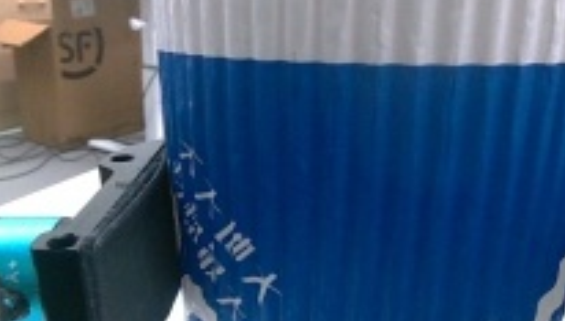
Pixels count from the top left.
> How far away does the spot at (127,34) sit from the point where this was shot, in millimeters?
Somewhere near 2660 millimeters.
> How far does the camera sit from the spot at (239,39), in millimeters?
About 68 millimeters from the camera.
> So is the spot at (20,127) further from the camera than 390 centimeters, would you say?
Nope
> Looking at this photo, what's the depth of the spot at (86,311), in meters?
Somewhere near 0.071 meters.
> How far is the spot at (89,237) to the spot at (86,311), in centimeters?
Around 0.9 centimeters, point to point.
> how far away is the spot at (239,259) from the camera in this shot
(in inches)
Roughly 3.0 inches.
